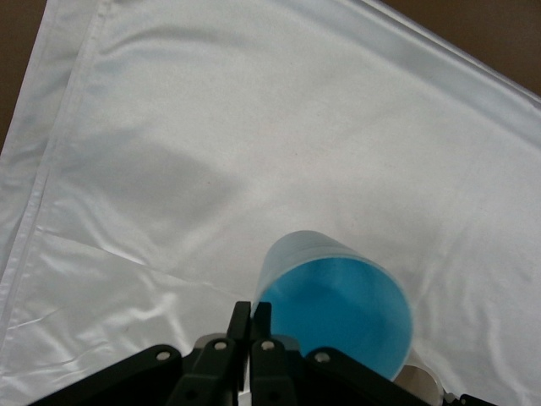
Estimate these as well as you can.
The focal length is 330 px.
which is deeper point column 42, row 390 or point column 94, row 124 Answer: point column 42, row 390
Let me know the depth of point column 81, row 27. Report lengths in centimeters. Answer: 32.2
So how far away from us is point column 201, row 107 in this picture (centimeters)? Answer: 34.7
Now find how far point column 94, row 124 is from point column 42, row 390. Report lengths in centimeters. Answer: 34.9
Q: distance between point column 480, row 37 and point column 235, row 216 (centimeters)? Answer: 32.7
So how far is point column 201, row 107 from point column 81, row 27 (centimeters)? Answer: 13.7
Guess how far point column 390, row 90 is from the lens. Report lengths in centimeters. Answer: 35.3
